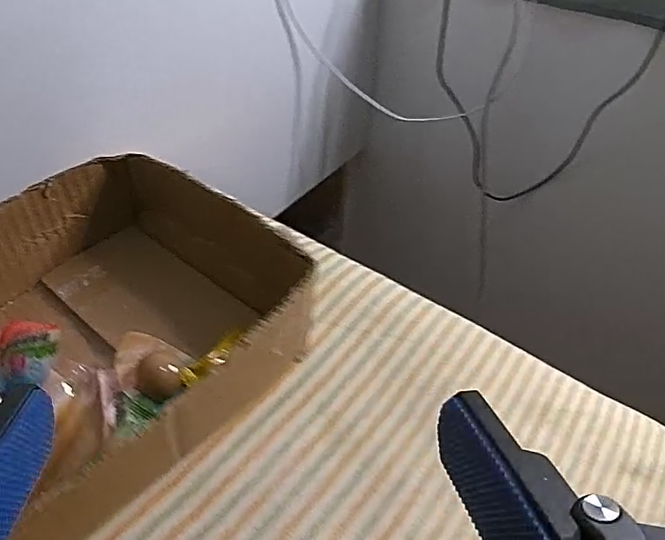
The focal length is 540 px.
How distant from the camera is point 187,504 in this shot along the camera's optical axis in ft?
0.743

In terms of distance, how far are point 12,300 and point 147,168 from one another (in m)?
0.120

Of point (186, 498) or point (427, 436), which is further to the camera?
point (427, 436)

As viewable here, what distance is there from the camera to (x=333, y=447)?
25.8cm

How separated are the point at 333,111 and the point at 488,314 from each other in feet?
1.126

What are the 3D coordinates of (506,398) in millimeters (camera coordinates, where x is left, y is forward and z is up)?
(-98, 285, -71)

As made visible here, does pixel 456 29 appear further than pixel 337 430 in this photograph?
Yes

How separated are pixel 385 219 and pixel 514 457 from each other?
669mm

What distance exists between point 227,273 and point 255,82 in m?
0.223

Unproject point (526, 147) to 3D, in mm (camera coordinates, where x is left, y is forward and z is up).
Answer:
(-220, 572, 133)

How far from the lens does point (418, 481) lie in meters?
0.247

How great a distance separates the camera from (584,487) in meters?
0.246

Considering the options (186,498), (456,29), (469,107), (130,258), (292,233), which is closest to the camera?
(186,498)

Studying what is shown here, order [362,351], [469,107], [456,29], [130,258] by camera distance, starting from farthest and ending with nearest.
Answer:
[469,107] → [456,29] → [130,258] → [362,351]

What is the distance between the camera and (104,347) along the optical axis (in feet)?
0.914

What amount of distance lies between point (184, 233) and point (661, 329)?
1.850 ft

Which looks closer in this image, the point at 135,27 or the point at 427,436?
the point at 427,436

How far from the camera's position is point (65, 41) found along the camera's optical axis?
0.282 m

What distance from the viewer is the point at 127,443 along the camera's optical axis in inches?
7.17

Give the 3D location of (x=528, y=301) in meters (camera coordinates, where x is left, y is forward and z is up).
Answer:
(-0.257, 0.675, -0.042)

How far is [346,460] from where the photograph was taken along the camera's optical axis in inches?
9.96

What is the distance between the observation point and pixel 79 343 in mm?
279

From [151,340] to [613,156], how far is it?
49.2cm
